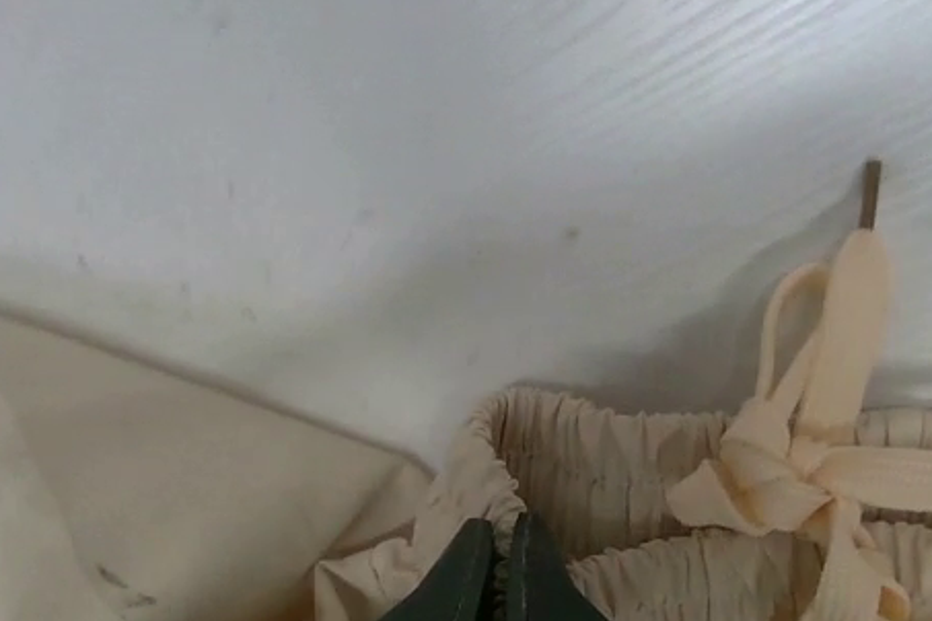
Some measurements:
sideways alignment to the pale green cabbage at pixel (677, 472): No pale green cabbage in view.
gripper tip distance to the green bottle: Not found.
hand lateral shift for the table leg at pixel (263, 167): Not in the image.
can see the drawstring bow: True.
hand lateral shift for the gathered waistband at pixel (677, 476): 34mm to the right.
